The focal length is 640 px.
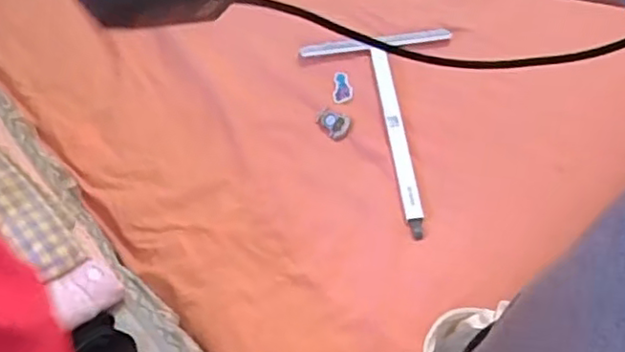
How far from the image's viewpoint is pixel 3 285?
1.498 ft

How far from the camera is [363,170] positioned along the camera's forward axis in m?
1.030

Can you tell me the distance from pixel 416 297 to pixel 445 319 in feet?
1.321

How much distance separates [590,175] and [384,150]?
30.9 cm

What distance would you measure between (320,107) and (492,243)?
1.233 ft

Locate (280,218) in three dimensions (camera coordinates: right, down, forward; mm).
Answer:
(-49, 66, 993)

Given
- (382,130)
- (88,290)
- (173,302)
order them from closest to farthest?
(88,290) < (173,302) < (382,130)

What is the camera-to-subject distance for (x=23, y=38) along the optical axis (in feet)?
4.101

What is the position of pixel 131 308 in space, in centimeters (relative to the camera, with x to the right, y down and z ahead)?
(-21.3, 15.6, 75.8)

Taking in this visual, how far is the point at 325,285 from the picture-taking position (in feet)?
3.076

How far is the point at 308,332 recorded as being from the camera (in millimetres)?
895

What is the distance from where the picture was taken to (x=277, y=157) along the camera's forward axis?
107.0cm

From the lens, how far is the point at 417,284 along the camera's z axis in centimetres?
92.5

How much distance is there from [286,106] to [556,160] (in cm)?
45.9

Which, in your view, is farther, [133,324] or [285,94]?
[285,94]

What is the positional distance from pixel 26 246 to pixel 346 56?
64.1cm

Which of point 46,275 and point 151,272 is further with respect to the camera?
point 151,272

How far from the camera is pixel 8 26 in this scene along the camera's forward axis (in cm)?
125.3

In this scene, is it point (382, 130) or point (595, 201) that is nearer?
point (595, 201)

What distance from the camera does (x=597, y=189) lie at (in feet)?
3.058

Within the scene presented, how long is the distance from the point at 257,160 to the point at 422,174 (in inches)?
10.74

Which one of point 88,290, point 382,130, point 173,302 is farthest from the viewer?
point 382,130

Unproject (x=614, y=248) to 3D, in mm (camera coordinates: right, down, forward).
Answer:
(105, 25, 223)
